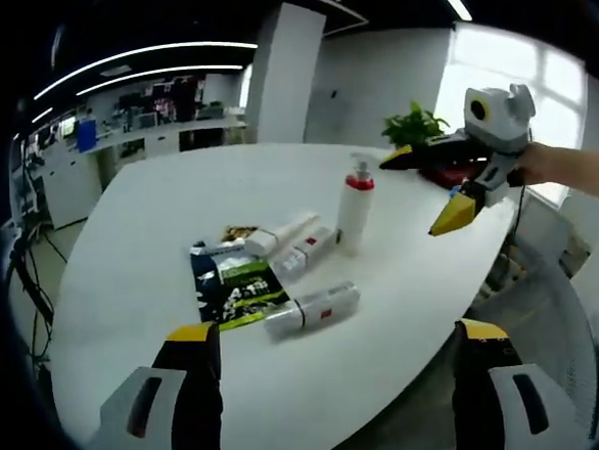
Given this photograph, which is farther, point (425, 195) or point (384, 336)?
point (425, 195)

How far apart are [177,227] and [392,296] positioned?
0.403 m

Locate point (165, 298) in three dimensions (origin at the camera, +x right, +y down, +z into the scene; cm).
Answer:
(-18.6, 9.4, 24.0)

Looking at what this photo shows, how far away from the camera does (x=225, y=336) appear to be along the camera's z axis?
0.210 m

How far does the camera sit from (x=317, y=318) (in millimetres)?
228

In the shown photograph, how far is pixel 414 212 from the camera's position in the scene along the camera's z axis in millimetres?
553

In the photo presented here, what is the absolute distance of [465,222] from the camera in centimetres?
14.6

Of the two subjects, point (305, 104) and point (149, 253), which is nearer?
point (149, 253)

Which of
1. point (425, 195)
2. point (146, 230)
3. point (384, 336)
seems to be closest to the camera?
point (384, 336)

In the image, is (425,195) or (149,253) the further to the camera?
(425,195)

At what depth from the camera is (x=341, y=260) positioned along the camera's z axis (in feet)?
1.138

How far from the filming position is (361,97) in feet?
8.357

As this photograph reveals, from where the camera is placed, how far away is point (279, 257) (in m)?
0.342

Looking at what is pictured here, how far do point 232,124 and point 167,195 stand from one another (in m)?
2.140

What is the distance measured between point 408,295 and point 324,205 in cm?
30.3

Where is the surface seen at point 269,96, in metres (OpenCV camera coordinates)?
(-0.432, -1.610, 2.381)

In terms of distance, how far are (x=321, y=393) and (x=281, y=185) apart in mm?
523

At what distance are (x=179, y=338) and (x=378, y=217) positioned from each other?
0.492m

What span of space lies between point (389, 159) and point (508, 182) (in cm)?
14.7

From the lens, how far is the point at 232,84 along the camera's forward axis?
4.714 m

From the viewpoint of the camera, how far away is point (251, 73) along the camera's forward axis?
2.446 meters

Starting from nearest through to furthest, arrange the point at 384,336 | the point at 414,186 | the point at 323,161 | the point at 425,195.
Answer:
the point at 384,336, the point at 425,195, the point at 414,186, the point at 323,161

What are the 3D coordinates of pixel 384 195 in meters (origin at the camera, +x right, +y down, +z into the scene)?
(0.264, -0.093, 0.635)
